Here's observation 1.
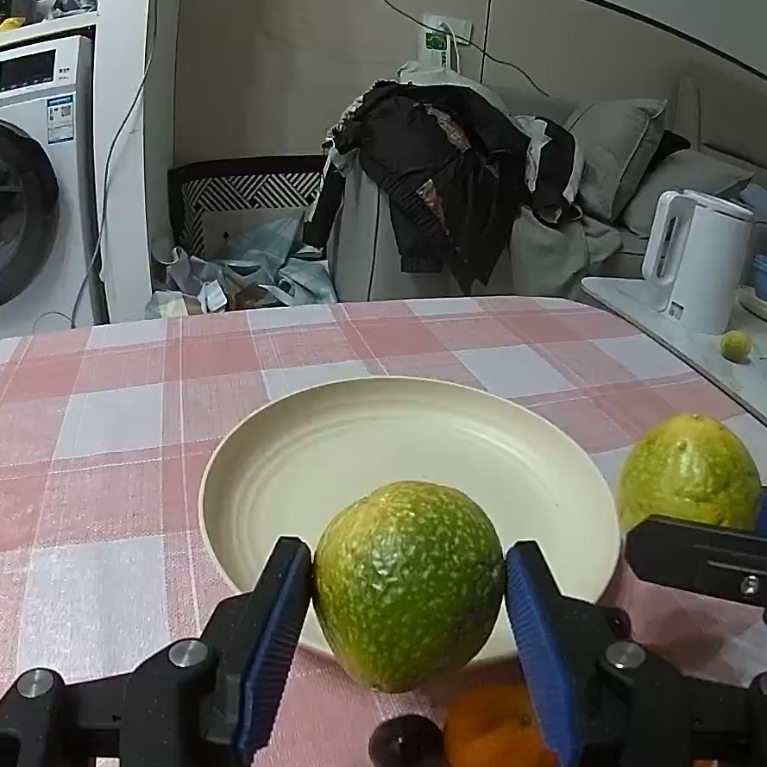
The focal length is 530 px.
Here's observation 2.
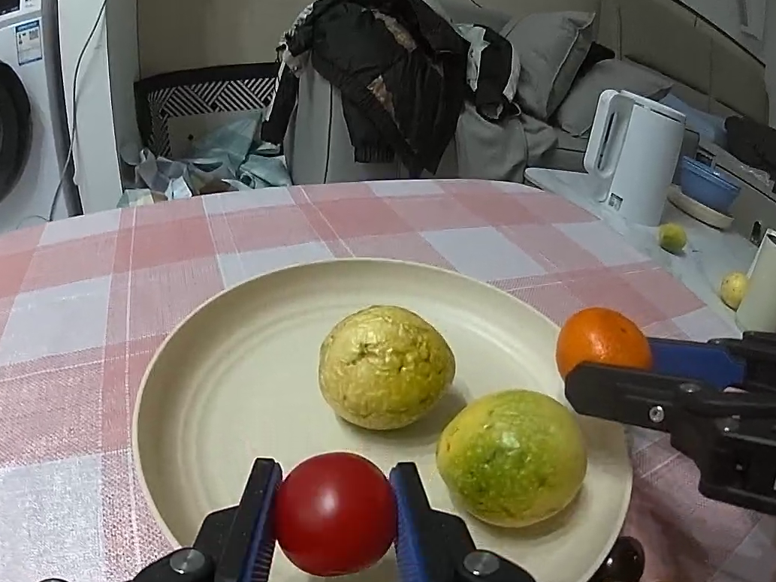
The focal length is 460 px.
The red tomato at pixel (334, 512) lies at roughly 4.0 inches from the camera.
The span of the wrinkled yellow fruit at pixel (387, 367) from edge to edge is 2.0 inches.
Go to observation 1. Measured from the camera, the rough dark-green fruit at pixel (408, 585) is 4.4 inches away.
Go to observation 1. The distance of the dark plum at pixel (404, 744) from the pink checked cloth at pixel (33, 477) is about 10.2 inches.
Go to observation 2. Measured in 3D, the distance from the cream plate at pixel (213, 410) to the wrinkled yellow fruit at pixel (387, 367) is 3.1 inches.
